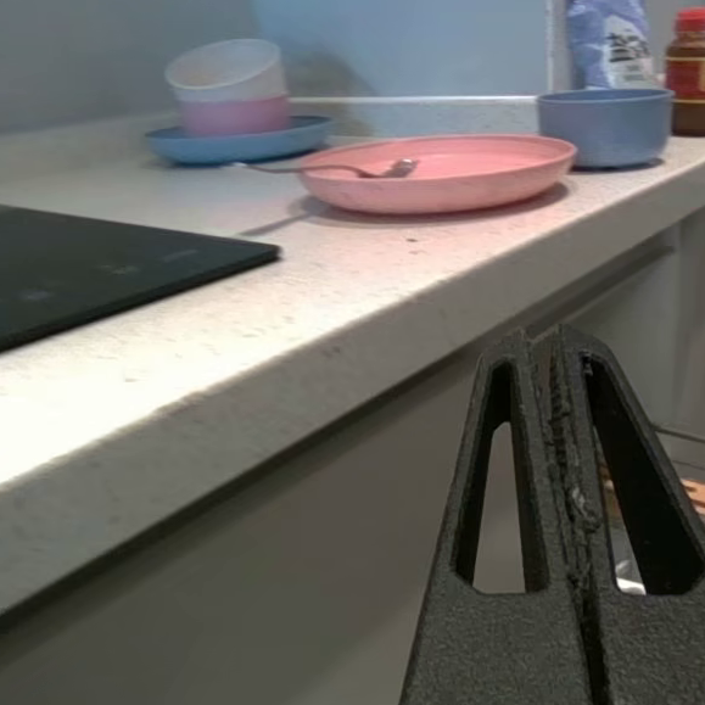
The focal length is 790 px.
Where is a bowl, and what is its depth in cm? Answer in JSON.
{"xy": [608, 121], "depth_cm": 61.6}
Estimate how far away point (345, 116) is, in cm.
94.2
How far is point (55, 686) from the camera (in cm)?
28.4
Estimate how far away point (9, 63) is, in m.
0.78
